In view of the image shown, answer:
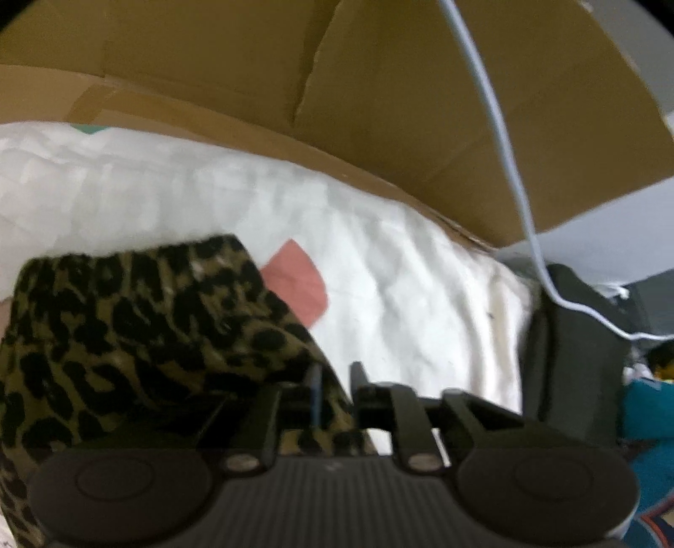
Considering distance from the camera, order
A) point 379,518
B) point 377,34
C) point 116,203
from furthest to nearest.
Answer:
1. point 116,203
2. point 377,34
3. point 379,518

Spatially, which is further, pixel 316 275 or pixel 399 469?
pixel 316 275

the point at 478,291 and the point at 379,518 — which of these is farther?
the point at 478,291

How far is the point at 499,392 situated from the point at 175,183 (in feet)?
0.97

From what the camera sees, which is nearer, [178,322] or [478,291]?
[178,322]

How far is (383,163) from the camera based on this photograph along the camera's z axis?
23.5cm

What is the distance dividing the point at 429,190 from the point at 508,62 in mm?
131

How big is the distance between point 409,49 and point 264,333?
182 millimetres

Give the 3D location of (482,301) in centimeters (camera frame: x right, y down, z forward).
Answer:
(12.1, 0.4, 23.7)

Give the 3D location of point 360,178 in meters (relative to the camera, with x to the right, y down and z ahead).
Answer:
(0.021, -0.097, 0.243)

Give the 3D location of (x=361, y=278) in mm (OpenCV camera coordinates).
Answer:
(17, -11, 200)

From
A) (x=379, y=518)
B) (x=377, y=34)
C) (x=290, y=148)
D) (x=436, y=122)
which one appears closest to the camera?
(x=379, y=518)

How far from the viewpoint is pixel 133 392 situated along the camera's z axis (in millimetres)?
102

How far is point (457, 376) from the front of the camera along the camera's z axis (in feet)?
0.70

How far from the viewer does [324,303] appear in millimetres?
190

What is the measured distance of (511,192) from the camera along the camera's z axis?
21.5 centimetres

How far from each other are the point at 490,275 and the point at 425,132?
0.14 metres

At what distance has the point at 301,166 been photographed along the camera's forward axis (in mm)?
210

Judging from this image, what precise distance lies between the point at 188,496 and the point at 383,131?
0.768ft

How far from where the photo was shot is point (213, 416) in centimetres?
7.9

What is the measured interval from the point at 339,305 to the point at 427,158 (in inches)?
5.22

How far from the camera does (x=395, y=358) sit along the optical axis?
0.20m

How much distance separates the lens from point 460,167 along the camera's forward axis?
0.21 metres
